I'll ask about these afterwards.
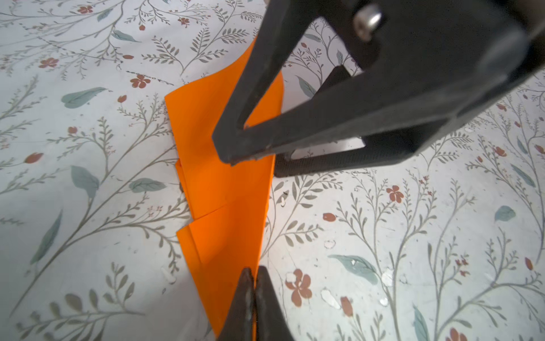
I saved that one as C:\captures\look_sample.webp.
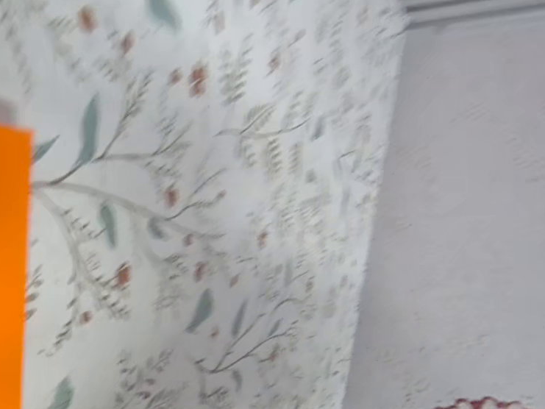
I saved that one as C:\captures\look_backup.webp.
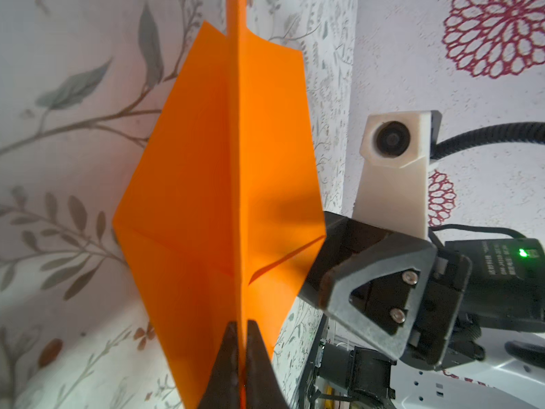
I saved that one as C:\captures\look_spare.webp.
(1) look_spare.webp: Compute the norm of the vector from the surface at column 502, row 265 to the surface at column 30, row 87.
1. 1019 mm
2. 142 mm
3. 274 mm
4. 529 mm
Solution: 3
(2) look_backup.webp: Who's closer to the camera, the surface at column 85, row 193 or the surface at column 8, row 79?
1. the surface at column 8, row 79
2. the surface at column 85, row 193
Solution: 1
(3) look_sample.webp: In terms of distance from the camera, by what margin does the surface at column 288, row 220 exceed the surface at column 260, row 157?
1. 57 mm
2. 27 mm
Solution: 1
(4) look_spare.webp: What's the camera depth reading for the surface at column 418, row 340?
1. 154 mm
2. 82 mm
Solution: 1
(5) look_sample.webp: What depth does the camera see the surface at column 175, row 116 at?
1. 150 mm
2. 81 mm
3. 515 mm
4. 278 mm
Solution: 1
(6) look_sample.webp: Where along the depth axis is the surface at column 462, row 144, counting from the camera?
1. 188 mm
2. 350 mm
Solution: 1
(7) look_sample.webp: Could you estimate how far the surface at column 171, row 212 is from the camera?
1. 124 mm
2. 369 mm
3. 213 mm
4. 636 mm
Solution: 1
